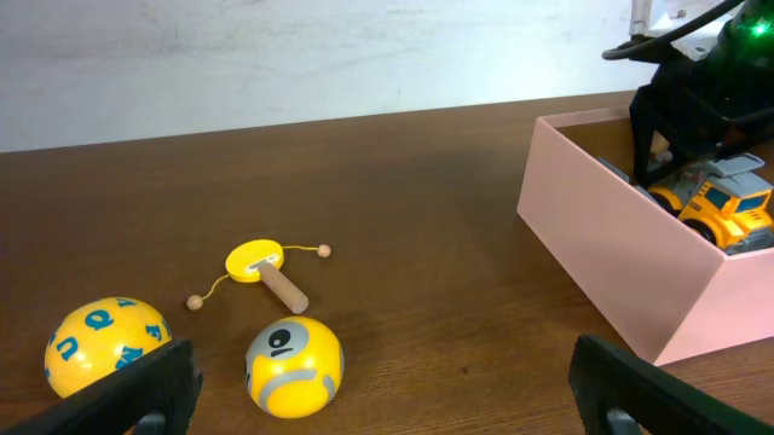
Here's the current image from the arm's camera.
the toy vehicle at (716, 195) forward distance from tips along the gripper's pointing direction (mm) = 221
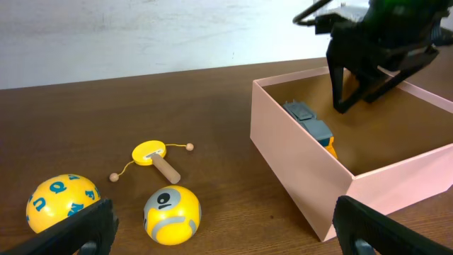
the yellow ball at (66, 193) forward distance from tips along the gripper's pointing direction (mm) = 101
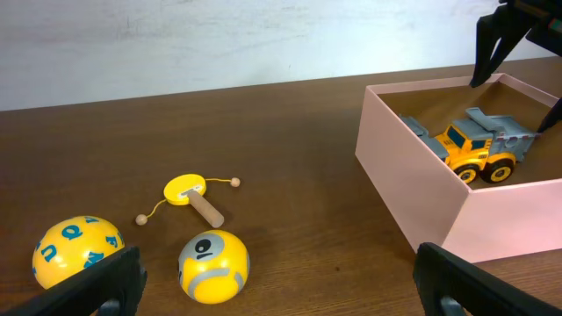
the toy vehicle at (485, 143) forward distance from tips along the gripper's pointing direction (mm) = 219
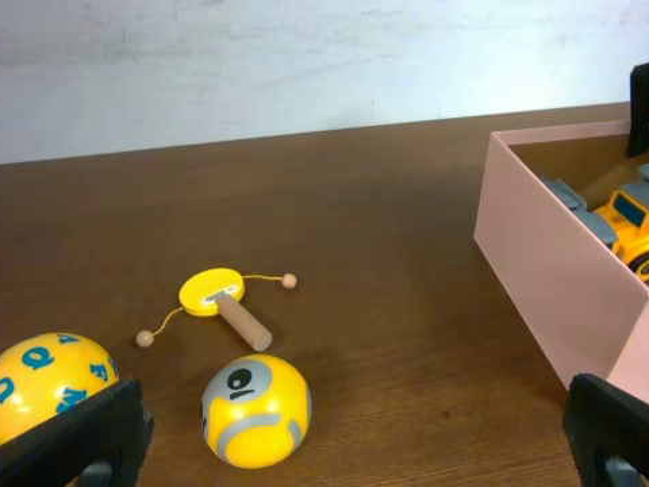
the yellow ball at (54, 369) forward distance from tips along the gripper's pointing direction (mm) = 101
